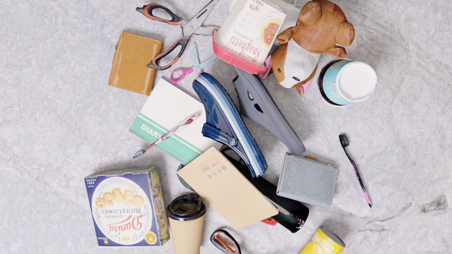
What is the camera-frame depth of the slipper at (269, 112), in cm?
70.9
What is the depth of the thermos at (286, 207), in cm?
74.9
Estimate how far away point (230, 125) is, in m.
0.655
